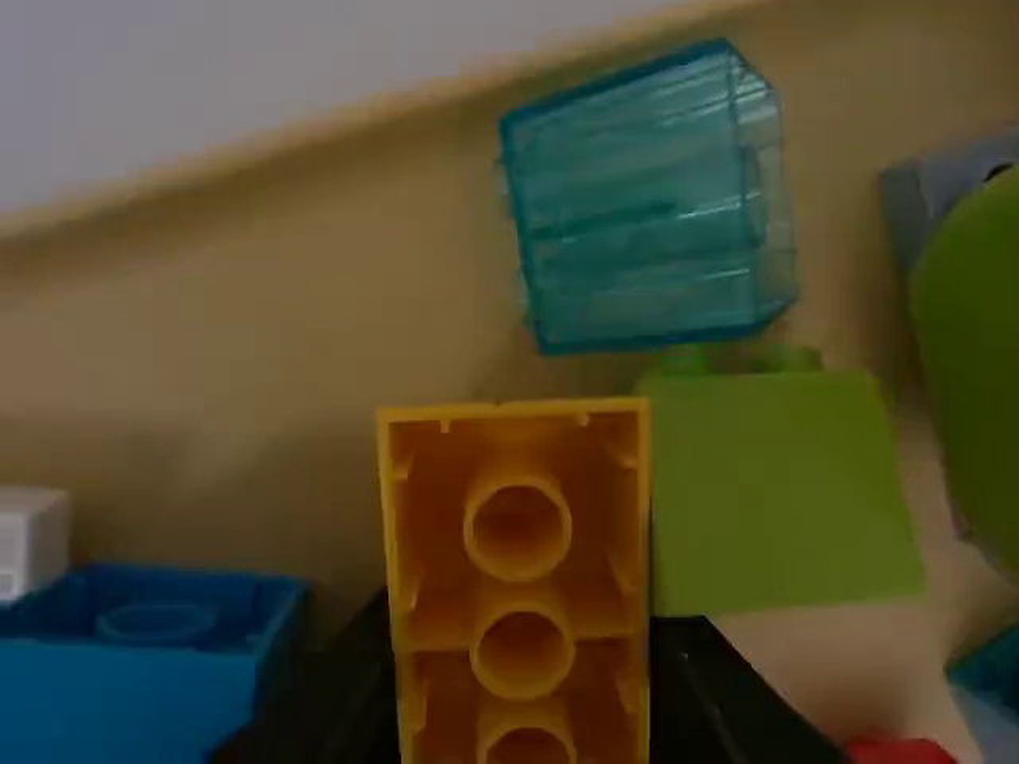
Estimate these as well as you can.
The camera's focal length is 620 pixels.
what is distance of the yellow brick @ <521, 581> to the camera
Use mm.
73 millimeters

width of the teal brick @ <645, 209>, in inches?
1.5 inches

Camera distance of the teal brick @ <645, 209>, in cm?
8.0 centimeters

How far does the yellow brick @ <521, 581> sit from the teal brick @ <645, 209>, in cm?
4.9 centimeters

